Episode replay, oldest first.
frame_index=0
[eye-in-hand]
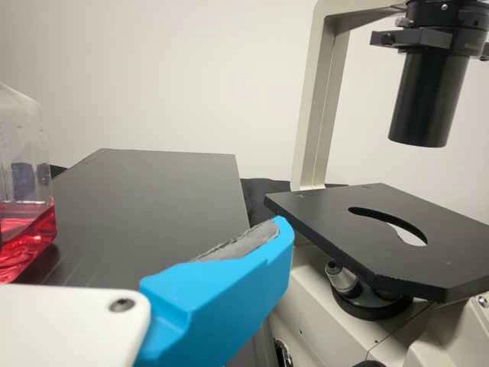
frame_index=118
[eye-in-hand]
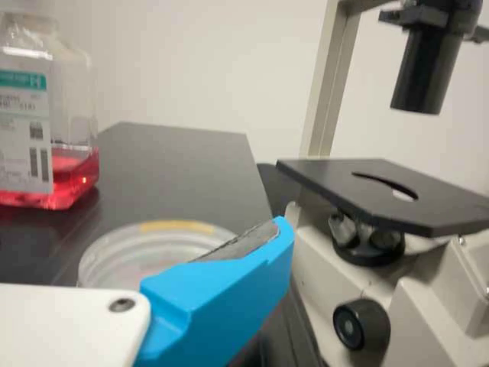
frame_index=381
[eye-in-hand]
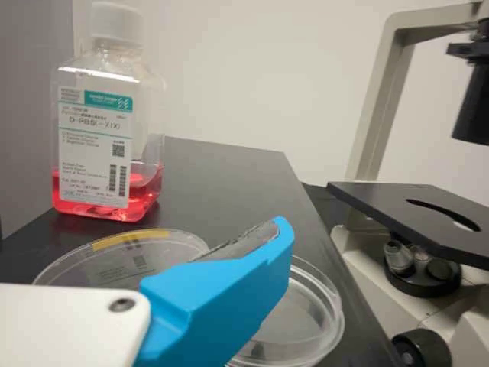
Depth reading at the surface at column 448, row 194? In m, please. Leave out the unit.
0.438
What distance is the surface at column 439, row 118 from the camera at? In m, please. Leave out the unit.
1.055
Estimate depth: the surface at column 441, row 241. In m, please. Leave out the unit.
0.277
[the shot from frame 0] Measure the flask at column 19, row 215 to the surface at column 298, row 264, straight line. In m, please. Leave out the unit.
0.277
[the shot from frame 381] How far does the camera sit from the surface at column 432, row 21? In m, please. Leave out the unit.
0.361
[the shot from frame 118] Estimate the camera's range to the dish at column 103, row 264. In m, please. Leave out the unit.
0.191
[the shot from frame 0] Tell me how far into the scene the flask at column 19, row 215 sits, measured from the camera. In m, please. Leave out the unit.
0.234
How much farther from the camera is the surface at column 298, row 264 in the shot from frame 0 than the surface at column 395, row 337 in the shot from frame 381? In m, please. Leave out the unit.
0.080
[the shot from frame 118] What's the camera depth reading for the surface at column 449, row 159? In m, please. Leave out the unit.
1.141
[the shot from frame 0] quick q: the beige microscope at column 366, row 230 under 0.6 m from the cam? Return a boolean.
true
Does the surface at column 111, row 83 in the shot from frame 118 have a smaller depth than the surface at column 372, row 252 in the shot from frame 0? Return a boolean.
false
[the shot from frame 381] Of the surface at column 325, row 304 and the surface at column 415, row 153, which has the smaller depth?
surface at column 325, row 304
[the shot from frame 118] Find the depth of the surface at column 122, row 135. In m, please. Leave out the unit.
0.549
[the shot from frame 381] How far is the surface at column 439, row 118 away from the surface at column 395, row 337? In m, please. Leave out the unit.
0.947
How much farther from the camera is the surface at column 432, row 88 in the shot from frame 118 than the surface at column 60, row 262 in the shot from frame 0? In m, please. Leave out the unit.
0.051
